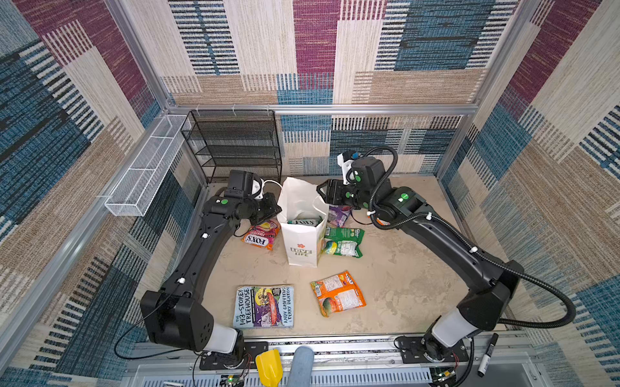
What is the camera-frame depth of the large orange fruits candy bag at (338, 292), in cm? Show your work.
Edge pixels: (331, 274), (344, 310)
Real size ~ 13.0 cm
Size in the image = sqrt((344 - 331)**2 + (310 - 274)**2) = 38 px
Focal length ~ 250 px
Depth = focal length * real size / size in the image = 250 * 13.0 / 38 = 85.5 cm
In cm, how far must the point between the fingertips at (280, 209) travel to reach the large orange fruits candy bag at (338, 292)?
34.8
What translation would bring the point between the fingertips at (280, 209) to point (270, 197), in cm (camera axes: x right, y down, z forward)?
-1.6, -3.8, -10.1
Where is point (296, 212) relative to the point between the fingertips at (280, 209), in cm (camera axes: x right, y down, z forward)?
3.9, 1.8, 21.3
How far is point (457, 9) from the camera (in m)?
0.746
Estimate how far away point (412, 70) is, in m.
0.885
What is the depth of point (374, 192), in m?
0.520
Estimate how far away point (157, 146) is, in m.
0.866
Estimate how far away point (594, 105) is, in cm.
57.6
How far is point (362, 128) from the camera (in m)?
1.087
